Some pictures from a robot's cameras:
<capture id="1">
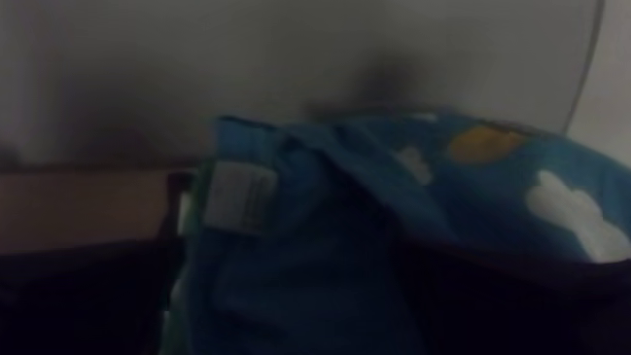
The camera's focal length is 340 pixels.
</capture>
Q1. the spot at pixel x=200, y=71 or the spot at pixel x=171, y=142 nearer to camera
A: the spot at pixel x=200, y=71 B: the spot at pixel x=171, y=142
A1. A

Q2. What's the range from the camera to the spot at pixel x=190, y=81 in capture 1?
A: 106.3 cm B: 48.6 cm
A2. B

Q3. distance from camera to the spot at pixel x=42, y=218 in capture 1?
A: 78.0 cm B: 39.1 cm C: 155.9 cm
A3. B

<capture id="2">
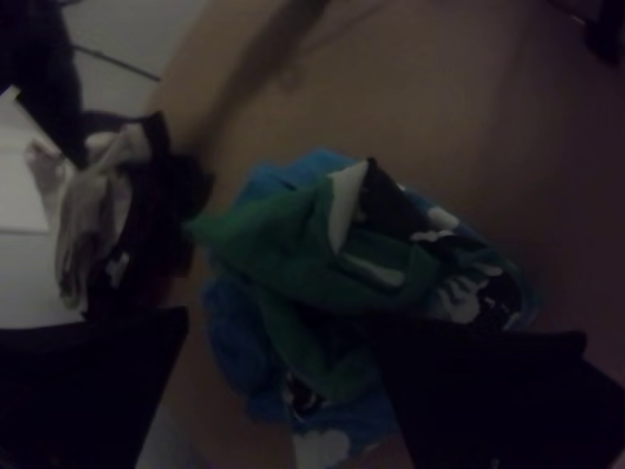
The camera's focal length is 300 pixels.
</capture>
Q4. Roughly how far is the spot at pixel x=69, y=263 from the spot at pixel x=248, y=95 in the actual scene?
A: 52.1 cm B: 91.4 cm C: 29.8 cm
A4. C

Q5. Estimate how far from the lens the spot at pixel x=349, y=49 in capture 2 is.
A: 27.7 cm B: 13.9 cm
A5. A

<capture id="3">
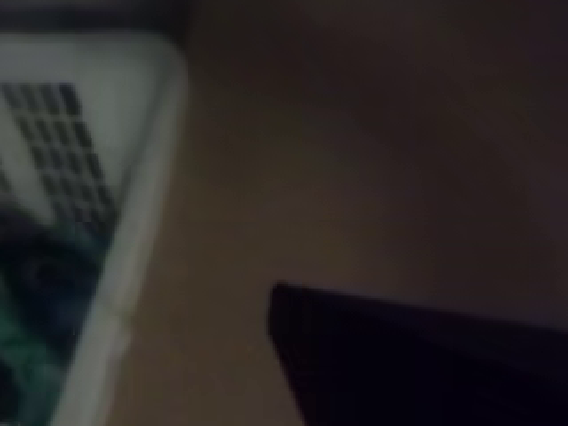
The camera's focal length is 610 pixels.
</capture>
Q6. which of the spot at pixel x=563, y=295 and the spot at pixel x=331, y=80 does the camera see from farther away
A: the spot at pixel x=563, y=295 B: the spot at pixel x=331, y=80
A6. B

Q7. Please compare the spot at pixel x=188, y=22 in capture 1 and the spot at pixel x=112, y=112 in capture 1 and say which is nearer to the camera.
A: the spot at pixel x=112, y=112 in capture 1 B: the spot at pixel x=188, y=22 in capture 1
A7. B

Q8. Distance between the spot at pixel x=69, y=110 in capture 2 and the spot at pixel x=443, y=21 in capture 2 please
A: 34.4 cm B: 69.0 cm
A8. A

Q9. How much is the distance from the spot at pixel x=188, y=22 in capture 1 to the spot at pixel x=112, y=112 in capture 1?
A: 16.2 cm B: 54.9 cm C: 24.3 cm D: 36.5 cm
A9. C

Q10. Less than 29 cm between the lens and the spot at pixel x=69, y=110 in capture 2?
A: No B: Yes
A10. B

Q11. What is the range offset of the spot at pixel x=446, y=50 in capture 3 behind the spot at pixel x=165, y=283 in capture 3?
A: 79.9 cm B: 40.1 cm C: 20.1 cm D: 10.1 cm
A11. D

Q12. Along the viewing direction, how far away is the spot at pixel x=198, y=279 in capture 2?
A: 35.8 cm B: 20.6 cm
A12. A

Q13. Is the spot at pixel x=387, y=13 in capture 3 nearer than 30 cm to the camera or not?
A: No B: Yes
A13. A

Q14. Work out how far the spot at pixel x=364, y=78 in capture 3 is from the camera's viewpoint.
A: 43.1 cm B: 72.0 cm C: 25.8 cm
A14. A

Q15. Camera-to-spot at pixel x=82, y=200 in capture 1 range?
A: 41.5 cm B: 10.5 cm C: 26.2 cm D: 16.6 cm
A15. A

